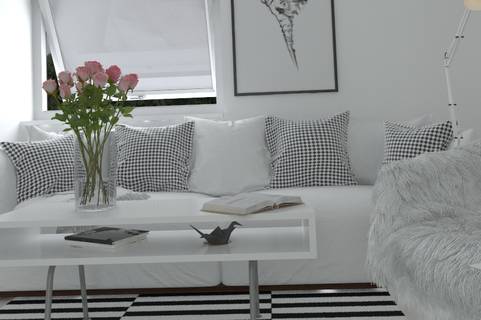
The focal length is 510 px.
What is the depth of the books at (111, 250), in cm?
202.5
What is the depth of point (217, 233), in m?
1.95
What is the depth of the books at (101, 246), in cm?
202.9
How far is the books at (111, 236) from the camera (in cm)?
203.4
